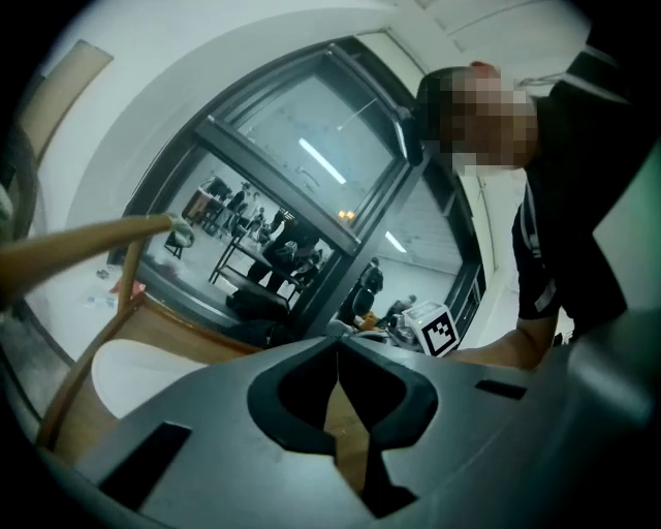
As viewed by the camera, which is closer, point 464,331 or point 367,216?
point 367,216

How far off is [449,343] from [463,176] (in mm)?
1482

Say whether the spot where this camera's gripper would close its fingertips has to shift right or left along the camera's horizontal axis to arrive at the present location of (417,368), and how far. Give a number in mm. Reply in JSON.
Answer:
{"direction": "right", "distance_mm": 30}

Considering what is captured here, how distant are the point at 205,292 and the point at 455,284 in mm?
2484

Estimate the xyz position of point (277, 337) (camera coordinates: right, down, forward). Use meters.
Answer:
(-0.225, 0.297, 0.569)

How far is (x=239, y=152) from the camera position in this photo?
445 millimetres

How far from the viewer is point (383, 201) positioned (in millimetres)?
759

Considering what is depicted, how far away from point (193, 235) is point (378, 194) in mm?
1354

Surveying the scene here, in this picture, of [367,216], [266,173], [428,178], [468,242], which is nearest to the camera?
[266,173]

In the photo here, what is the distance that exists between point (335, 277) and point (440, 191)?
1444 millimetres

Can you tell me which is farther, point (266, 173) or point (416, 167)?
point (416, 167)

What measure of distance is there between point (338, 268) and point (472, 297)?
2360 mm

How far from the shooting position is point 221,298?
77.7 centimetres

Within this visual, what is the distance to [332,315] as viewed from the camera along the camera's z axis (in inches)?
27.86

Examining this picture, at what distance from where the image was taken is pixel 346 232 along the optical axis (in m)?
0.689

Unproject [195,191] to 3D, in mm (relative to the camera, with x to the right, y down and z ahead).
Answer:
(-814, -424, 695)

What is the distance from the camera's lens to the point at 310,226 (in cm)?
65.7

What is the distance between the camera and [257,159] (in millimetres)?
479

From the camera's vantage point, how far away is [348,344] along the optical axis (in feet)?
0.298

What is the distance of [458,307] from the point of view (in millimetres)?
1565

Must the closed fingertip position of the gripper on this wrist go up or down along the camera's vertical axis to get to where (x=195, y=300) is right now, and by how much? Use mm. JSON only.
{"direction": "down", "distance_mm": 110}

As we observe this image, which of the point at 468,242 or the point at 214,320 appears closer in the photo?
the point at 214,320

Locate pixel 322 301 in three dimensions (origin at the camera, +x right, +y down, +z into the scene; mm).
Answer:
(-50, 178, 715)

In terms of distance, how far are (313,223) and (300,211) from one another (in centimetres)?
7.4

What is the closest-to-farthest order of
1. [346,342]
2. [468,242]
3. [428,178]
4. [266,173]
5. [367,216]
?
[346,342], [266,173], [367,216], [428,178], [468,242]

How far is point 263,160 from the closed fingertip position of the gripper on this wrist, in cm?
62.9

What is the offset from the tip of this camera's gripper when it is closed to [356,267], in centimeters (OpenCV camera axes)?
(10.1, -3.5, 60.9)
